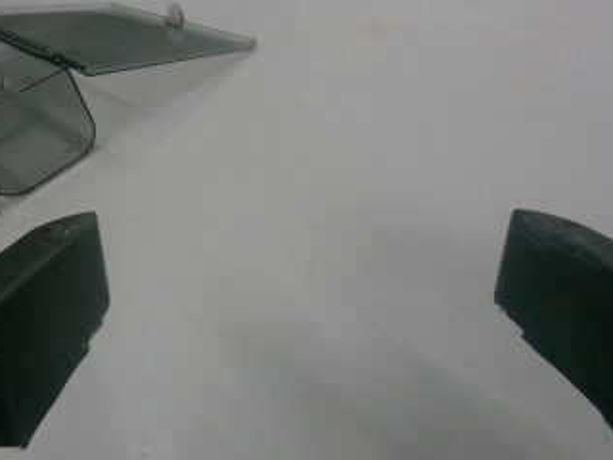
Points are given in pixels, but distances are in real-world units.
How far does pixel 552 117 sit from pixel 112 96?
24.5 cm

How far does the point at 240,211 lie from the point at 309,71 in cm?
12.0

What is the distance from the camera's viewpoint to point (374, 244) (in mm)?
160

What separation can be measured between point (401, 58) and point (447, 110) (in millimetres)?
59

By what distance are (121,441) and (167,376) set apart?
0.071 ft

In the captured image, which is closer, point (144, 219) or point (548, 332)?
point (548, 332)

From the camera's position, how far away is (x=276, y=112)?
0.226 meters

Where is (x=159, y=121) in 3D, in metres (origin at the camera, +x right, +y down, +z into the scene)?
(-0.083, -0.061, 0.229)

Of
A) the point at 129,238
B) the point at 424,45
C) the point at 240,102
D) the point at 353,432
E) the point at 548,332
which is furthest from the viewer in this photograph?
the point at 424,45

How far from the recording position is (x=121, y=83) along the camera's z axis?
26.4 centimetres

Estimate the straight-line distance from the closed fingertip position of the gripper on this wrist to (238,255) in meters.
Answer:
0.054

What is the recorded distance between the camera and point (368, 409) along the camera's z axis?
0.120 m

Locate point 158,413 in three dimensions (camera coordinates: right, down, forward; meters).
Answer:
(-0.045, 0.055, 0.121)

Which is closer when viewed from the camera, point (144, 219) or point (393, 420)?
point (393, 420)

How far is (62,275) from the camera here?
69mm

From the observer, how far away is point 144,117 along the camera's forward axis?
0.232 m

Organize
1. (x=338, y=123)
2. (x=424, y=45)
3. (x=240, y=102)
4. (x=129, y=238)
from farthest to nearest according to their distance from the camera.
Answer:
1. (x=424, y=45)
2. (x=240, y=102)
3. (x=338, y=123)
4. (x=129, y=238)

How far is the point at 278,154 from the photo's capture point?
0.658 ft

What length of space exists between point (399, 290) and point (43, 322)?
0.363ft

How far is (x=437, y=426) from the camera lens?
0.380 ft

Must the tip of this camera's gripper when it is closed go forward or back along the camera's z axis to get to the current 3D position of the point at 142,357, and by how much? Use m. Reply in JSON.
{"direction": "forward", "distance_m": 0.021}

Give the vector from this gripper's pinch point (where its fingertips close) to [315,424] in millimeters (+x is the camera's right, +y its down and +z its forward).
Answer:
(3, 48, 4)

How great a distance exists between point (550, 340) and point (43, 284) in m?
0.091

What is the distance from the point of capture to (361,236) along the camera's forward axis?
0.534ft

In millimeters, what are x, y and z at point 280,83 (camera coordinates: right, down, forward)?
(-16, -87, 246)

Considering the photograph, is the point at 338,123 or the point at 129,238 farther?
the point at 338,123

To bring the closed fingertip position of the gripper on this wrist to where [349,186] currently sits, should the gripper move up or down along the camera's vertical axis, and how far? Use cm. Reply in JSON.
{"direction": "up", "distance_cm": 2.5}
